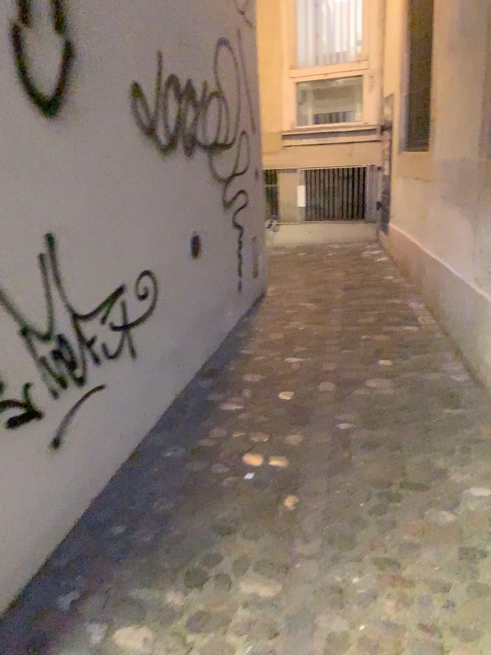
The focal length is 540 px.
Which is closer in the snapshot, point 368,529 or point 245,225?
point 368,529

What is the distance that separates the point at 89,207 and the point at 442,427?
1.68m

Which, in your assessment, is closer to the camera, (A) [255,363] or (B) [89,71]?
(B) [89,71]

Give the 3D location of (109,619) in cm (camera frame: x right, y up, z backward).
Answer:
(-38, -84, -152)

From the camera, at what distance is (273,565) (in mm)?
1684

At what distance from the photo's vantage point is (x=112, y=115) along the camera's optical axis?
6.60 ft

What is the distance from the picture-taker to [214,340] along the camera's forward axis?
3.20 meters

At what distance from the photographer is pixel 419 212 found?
3.94 m

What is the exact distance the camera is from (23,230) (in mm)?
1575

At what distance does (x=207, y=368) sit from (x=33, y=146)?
163 centimetres

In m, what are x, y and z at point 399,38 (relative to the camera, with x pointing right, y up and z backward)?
(1.30, 2.37, -4.58)

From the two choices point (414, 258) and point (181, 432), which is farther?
point (414, 258)

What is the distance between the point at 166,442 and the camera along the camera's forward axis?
7.60 feet

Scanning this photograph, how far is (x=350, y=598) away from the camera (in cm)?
155

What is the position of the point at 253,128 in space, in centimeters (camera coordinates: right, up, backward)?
(6, 134, -378)

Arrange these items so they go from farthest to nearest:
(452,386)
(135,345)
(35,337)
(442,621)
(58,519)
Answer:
(452,386) > (135,345) > (58,519) > (35,337) > (442,621)

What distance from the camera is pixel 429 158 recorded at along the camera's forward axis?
3.43 m

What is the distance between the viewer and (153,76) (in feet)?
7.55

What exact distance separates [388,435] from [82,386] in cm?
127

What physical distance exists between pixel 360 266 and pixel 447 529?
10.8 ft

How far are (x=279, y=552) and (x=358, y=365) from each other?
4.56 ft

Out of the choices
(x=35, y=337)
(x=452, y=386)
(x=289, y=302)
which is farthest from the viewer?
(x=289, y=302)

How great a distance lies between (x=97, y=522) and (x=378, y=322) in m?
2.21
